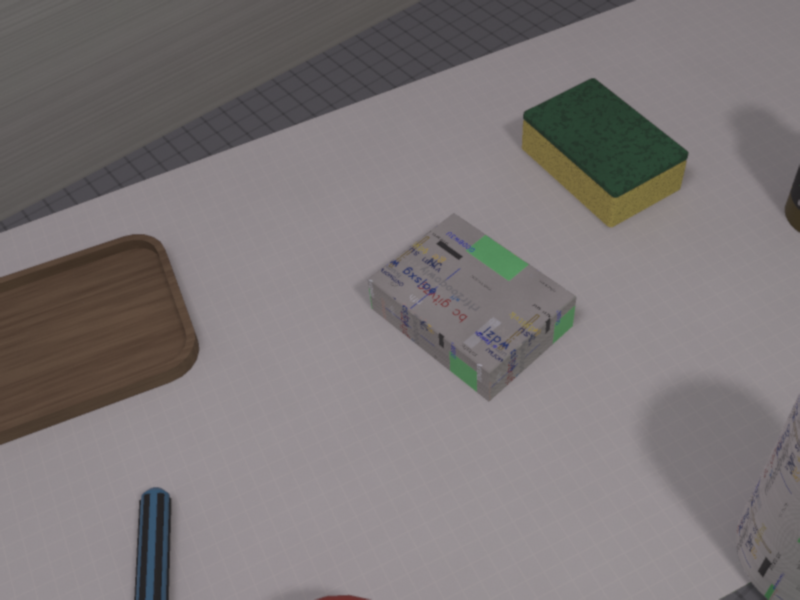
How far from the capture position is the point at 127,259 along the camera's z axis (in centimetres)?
58.5

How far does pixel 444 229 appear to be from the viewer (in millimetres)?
550

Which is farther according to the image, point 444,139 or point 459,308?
point 444,139

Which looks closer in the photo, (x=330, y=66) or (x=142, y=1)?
(x=330, y=66)

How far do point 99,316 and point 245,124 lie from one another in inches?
7.09

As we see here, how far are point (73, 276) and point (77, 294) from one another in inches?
0.60

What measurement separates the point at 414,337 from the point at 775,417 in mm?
192

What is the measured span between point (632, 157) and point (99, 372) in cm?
33.0

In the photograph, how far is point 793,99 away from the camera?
0.641 meters

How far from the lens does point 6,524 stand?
0.482 meters

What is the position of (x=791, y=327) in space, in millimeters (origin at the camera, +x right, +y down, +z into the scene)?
(214, 15, 527)

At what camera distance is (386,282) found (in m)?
0.528

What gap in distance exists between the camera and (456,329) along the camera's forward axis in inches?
19.89

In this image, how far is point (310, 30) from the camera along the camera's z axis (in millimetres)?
943

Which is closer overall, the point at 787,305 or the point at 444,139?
the point at 787,305

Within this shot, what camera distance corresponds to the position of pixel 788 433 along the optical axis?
1.222 feet

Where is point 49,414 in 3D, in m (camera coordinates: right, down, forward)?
(-0.185, 0.060, 0.509)
